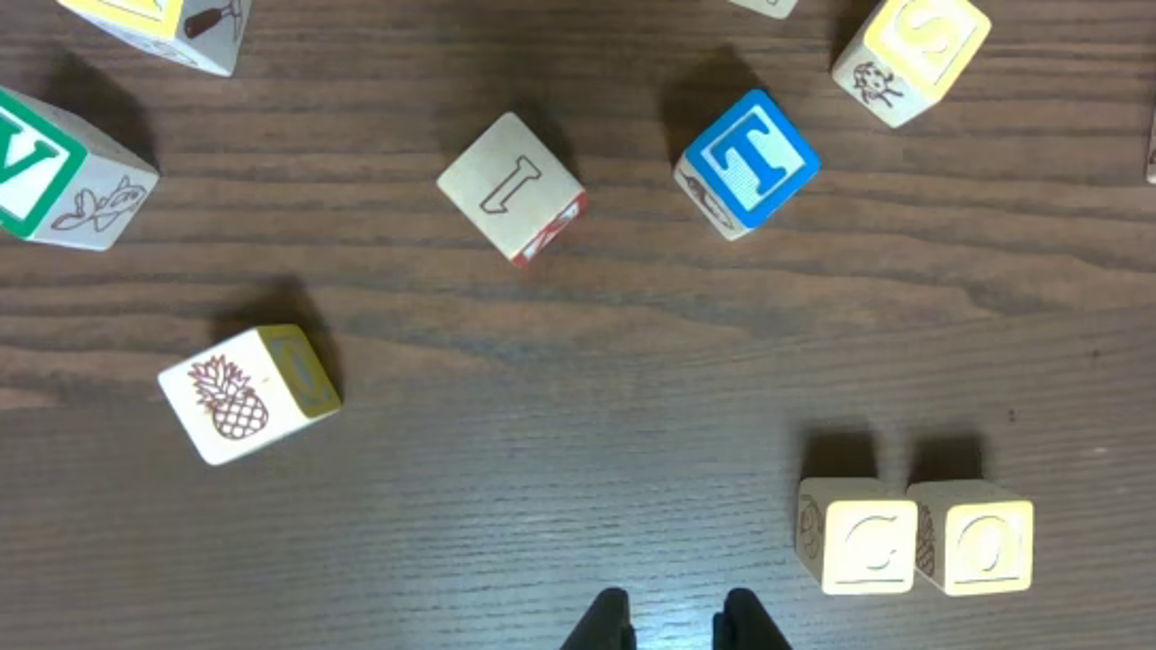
[request] In a per-half count of items, which half's total, left or right, does the yellow-faced cube at 856,525 add to?
[reply] right
[request] Asked to hand over the right-hand one of the two as seen in the picture, which would you give, the yellow-faced cube at 856,525 or the white picture cube at 250,393?
[reply] the yellow-faced cube
[request] If this picture were rotated 90 degrees counterclockwise, which of the yellow block at 927,33 or the white picture cube at 250,393 would be further left?
[reply] the yellow block
[request] If a text caption were centered exactly between the yellow block at 927,33 and the white picture cube at 250,393, on which side of the caption would the white picture cube at 250,393 be: left or right?
[reply] left
[request] Would a gripper nudging the yellow block at 927,33 straight to the image's vertical midline push it left or right?
[reply] left
